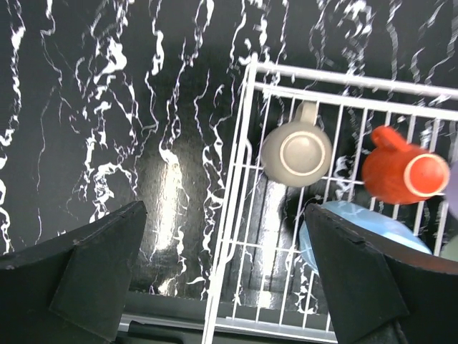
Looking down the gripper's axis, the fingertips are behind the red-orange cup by 79 mm.
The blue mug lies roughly 129 mm from the fingertips.
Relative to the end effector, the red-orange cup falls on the right.
